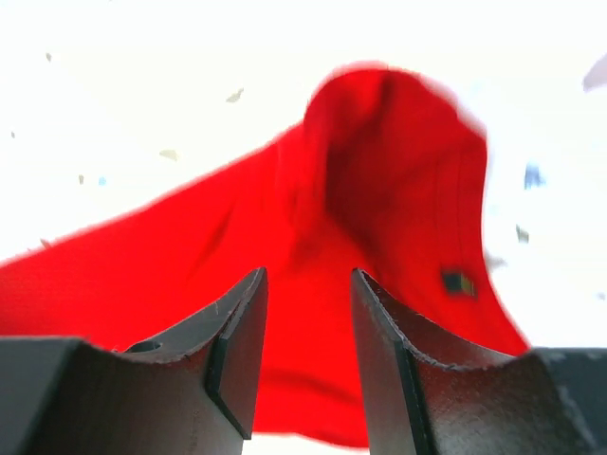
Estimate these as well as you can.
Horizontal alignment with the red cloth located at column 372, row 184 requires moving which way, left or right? right
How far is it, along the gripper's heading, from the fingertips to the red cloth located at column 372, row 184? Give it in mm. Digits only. 61
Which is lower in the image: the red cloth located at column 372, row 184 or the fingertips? the fingertips
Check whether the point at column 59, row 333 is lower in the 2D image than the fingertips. yes
